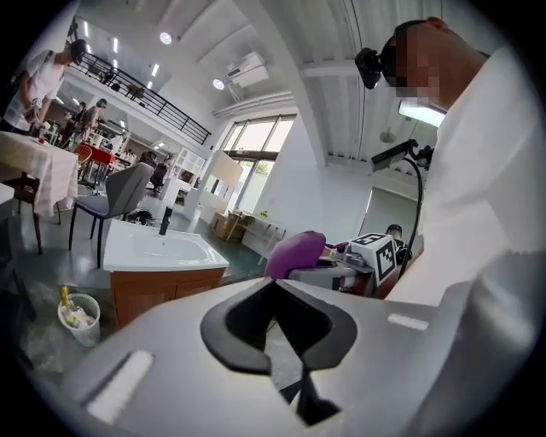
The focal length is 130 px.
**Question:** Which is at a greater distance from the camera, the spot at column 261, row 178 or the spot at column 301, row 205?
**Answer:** spot at column 261, row 178

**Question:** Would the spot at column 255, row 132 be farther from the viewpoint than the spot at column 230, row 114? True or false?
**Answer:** False

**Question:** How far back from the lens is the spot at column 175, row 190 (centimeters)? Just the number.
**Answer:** 382

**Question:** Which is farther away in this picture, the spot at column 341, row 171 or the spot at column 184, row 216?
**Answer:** spot at column 184, row 216

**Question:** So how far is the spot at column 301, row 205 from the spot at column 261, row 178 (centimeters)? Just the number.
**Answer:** 183

